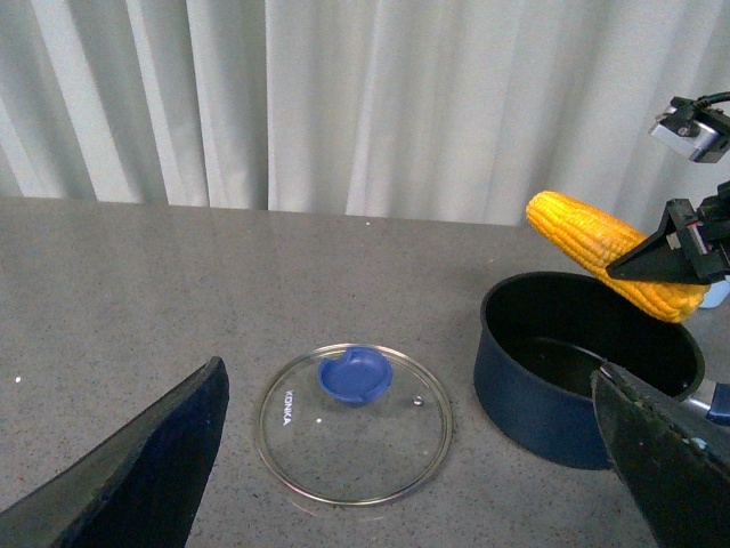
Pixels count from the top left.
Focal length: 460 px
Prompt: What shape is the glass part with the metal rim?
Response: Round

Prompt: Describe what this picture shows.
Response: A robot gripper holds a yellow ear of corn over an open dark blue pot, with a glass lid lying beside it on a speckled table in front of a white curtain.

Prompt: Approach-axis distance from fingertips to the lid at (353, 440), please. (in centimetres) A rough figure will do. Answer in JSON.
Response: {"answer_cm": 18}

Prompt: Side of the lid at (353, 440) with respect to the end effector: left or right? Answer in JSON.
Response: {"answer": "left"}

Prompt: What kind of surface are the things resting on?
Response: A grey-brown speckled tabletop

